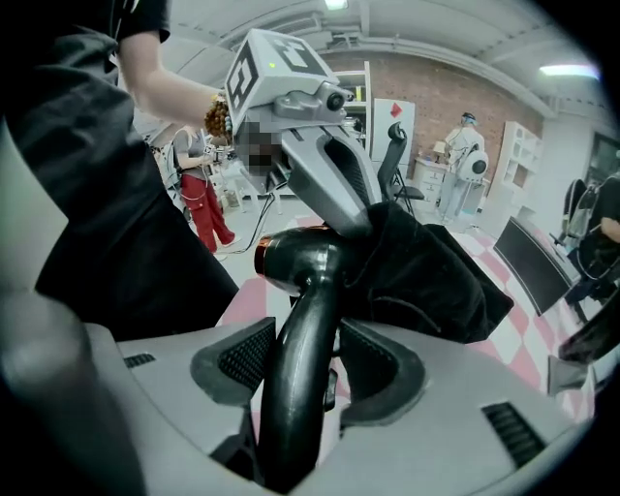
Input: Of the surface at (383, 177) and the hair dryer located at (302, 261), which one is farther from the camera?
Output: It's the surface at (383, 177).
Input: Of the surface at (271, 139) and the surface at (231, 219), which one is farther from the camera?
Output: It's the surface at (231, 219).
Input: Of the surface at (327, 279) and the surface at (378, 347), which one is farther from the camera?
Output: It's the surface at (327, 279).
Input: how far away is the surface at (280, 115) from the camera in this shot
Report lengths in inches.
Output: Somewhere near 3.4 inches.
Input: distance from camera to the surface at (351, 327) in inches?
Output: Looks like 3.6 inches.
